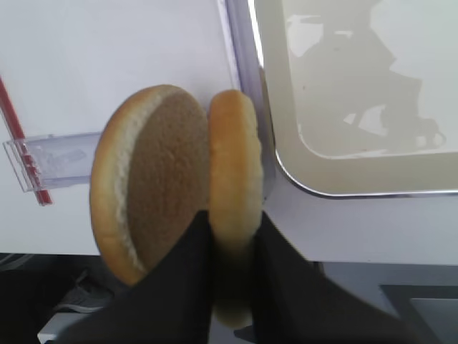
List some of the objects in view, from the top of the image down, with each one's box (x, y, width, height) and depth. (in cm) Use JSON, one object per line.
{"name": "beige plastic tray", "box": [255, 0, 203, 196], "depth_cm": 17.3}
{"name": "red stick", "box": [0, 77, 52, 129], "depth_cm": 24.0}
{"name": "clear plastic holder", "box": [4, 133, 97, 59], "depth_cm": 24.7}

